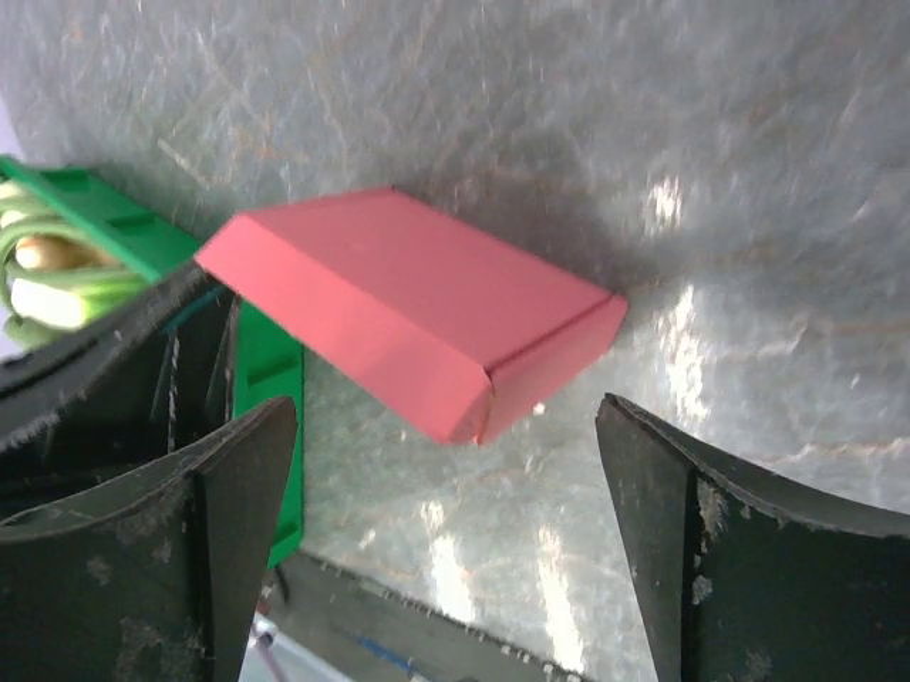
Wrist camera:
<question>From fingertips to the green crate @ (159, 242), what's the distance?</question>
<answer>~32.0 centimeters.</answer>
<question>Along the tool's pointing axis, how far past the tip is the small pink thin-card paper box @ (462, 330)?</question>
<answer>~2.9 centimeters.</answer>
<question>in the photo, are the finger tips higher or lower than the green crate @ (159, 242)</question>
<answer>Lower.</answer>
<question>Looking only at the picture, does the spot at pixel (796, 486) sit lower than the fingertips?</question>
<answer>Yes.</answer>
